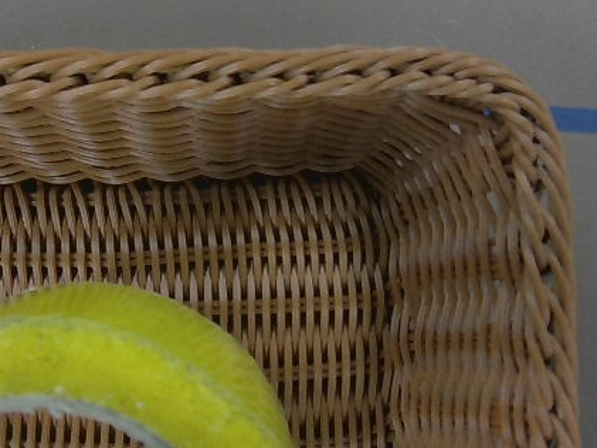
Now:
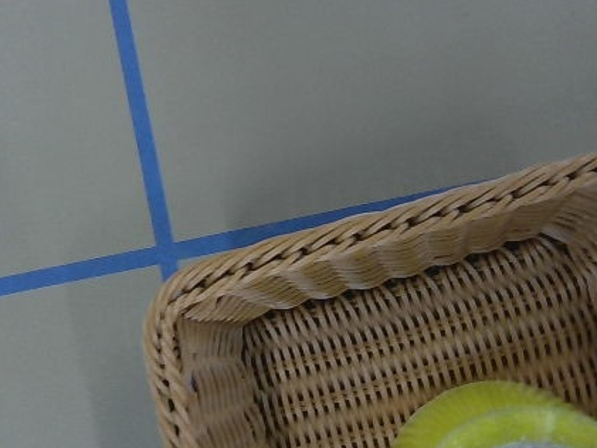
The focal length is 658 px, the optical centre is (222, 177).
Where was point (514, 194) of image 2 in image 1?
[310, 77]
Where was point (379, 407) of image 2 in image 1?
hidden
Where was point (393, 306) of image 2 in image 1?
[139, 216]
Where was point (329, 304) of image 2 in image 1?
[56, 192]
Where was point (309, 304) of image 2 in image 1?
[30, 185]
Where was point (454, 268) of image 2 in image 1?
[231, 186]
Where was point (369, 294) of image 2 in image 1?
[112, 191]
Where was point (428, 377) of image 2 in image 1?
hidden
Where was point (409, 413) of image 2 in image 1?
hidden
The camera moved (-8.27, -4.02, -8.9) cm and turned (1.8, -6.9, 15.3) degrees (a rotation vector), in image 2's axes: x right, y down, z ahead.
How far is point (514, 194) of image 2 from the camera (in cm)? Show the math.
In image 1: (310, 77)
Lens distortion: small
Corrected for the turn = (310, 77) rotated by (-1.8, 6.9, -15.3) degrees = (363, 65)
Disparity in x = 363 − 514 = -151 px
Pixels from centre = 363 − 222 = 141 px
Depth = (focal length × move right − pixels from centre × move ahead) / disparity = (658 × (-8.27) − 141 × (-8.9)) / (-151) = (-5441.66 − (-1254.9)) / (-151) = -4186.76 / (-151) = 27.7 cm
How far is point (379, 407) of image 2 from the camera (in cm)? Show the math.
In image 1: hidden, so can't triangulate
Depth ≈ 33.1 cm
